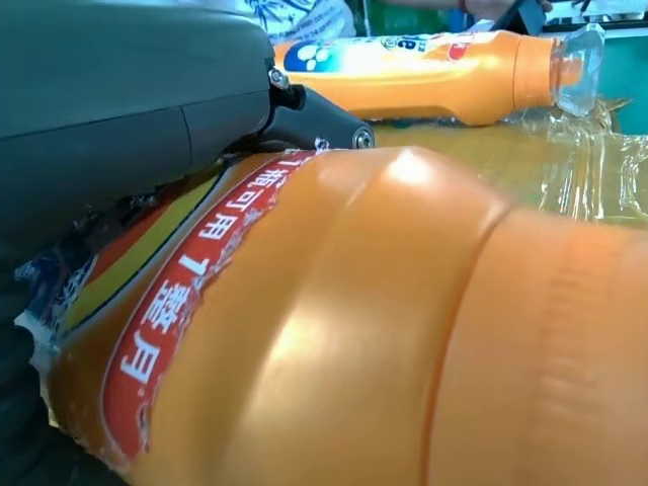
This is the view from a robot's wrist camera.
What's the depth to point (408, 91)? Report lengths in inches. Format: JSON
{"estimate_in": 15.2}
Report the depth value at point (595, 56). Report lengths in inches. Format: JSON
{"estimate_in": 13.4}
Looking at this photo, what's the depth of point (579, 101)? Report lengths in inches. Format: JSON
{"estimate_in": 13.8}
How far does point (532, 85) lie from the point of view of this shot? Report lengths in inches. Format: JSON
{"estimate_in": 13.8}
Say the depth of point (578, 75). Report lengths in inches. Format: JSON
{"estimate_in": 13.4}
